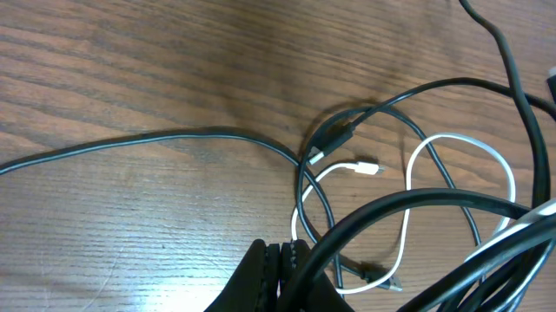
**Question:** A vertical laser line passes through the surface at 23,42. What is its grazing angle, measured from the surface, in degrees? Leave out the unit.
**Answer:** 90

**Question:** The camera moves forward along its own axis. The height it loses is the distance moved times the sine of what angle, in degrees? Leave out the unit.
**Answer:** 74

